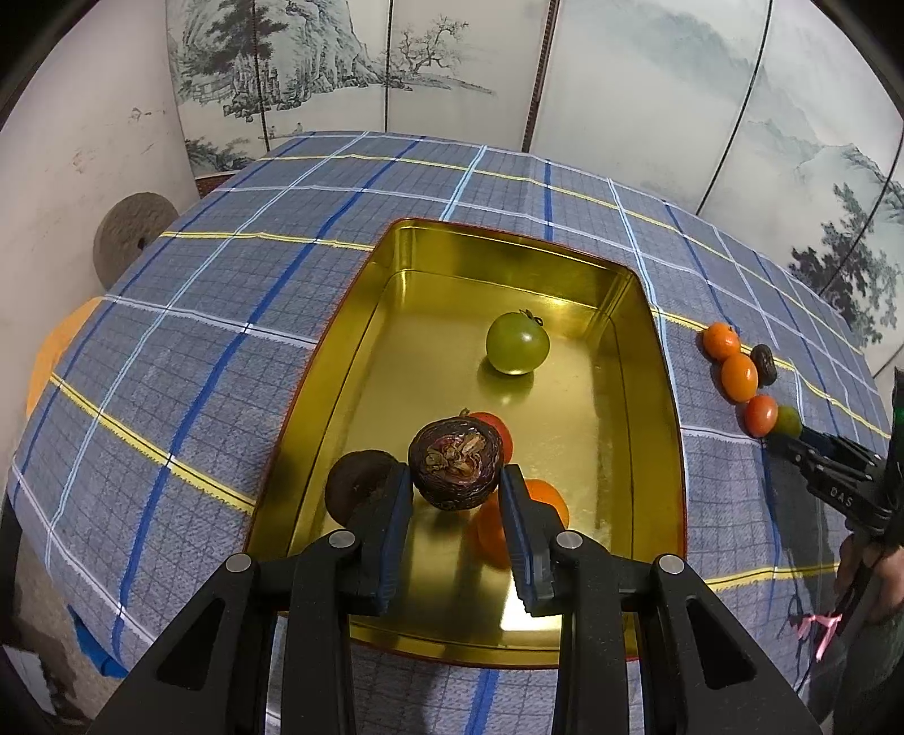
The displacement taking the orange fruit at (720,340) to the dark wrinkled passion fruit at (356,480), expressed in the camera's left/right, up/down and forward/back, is 26.5 cm to the left, 7.6 cm down and 8.9 cm back.
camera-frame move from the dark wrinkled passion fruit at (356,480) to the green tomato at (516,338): 7.5 cm to the right, 6.5 cm up and 5.3 cm forward
